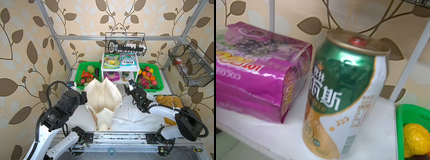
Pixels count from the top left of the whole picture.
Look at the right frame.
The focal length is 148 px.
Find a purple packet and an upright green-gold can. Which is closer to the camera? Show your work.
Purple packet: at (231, 68), depth ≈ 14.5 cm
Upright green-gold can: at (344, 92), depth ≈ 11.1 cm
Compare the depths: 11.1 < 14.5
Closer to the camera: upright green-gold can
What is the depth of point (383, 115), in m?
0.243
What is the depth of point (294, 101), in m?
0.227
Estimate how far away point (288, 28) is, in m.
0.495
